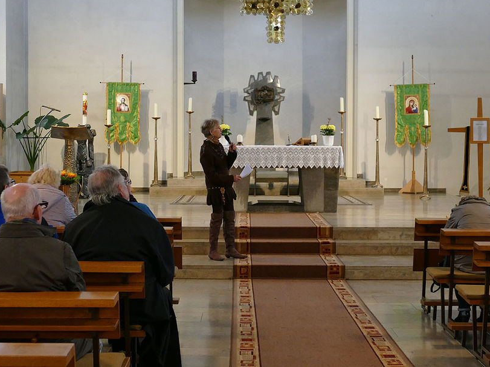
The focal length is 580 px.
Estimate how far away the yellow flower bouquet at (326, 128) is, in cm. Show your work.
Edge pixels: (329, 118), (329, 135)
Actual size: about 26.3 cm
Apparent size = 135 - 118 = 17 px
Depth = focal length * actual size / apparent size = 580 * 26.3 / 17 = 897.3 cm
